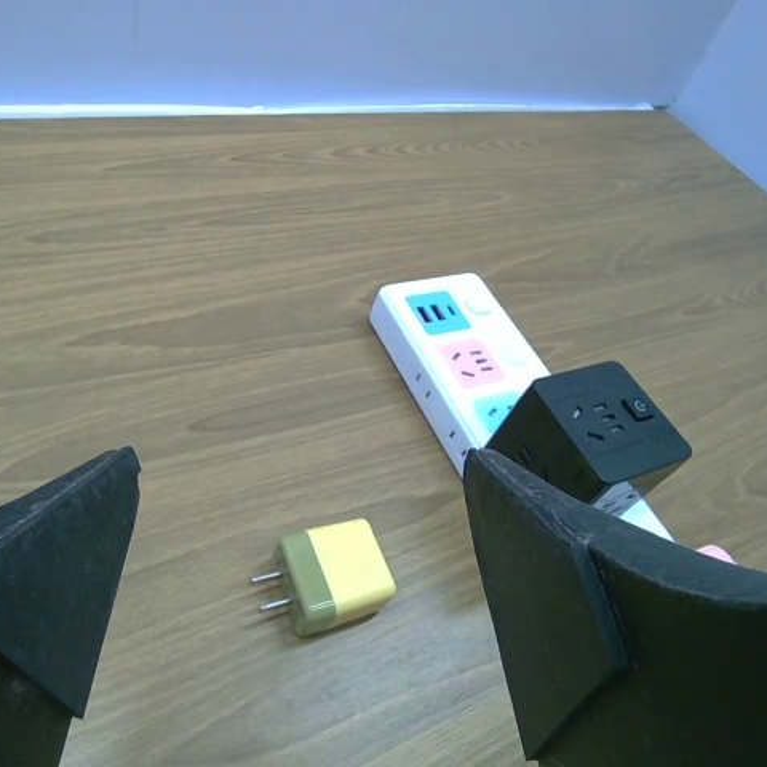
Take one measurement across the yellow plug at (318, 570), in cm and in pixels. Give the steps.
True span: about 4.2 cm
Edge pixels: (306, 531), (337, 625)
Span in pixels = sqrt((337 - 306)^2 + (625 - 531)^2) = 99 px
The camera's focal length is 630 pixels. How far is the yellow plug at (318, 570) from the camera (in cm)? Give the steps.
Depth = focal length * true span / span in pixels = 630 * 4.2 / 99 = 26.7 cm
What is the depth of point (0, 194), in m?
0.41
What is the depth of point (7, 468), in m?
0.30
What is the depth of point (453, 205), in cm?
52.4
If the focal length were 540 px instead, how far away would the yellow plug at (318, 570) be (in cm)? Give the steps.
Depth = focal length * true span / span in pixels = 540 * 4.2 / 99 = 22.9 cm
